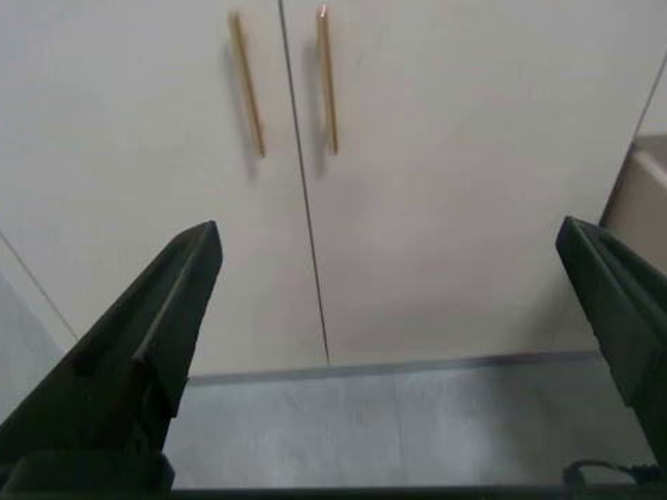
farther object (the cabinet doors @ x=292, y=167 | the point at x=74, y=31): the cabinet doors @ x=292, y=167
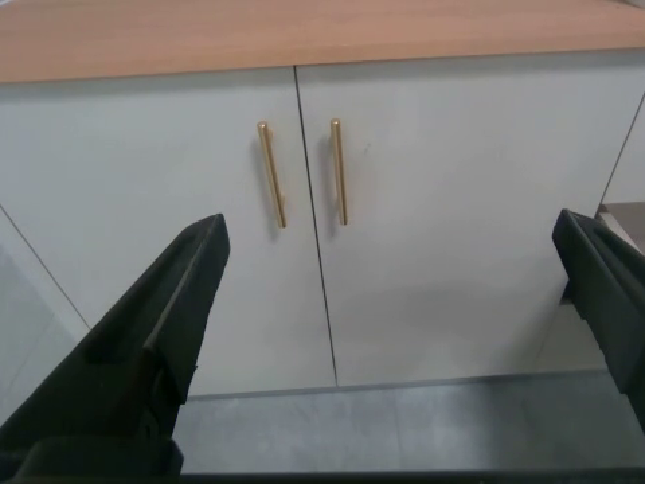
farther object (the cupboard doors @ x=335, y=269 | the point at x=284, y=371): the point at x=284, y=371
